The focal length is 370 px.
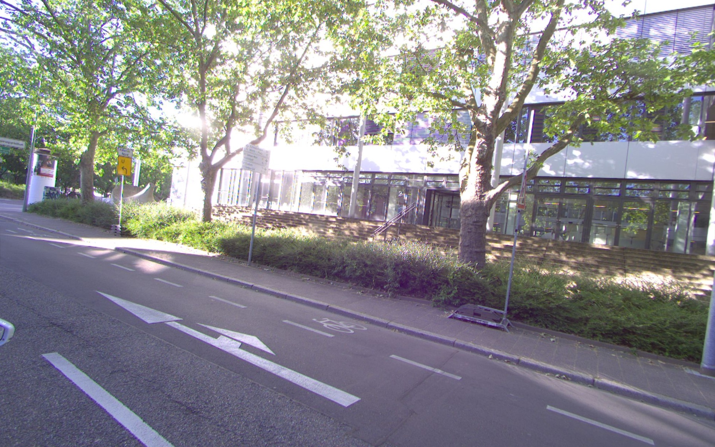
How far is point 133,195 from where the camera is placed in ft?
62.3

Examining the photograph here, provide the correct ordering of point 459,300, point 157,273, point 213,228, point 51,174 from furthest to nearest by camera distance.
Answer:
point 51,174
point 213,228
point 157,273
point 459,300

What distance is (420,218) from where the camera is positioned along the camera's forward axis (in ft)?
74.3

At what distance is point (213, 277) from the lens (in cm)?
939

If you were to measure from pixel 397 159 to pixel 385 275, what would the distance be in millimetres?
15440

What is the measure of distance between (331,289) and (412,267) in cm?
208

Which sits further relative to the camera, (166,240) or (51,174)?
(51,174)

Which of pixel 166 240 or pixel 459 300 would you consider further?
pixel 166 240

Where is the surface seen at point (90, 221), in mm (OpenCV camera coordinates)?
(-12743, -540, 17416)

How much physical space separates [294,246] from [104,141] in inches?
650

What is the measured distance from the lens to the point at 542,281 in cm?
836

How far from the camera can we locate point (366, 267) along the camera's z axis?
9.76m

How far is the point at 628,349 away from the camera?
254 inches

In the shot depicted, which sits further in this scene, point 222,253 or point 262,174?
point 222,253

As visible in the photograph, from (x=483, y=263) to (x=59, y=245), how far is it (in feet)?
41.0

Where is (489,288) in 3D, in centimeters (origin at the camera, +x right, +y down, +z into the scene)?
(276, 111, 779)

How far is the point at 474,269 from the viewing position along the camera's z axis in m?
8.42

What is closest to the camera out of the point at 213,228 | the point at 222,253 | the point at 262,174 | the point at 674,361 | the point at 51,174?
the point at 674,361

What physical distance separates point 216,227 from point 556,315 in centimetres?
1136

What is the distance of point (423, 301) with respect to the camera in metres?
8.45

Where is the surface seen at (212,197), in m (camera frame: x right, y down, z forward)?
(-5.63, -1.32, 14.09)

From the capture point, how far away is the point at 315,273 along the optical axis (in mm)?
10328

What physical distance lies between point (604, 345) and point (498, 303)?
1928mm
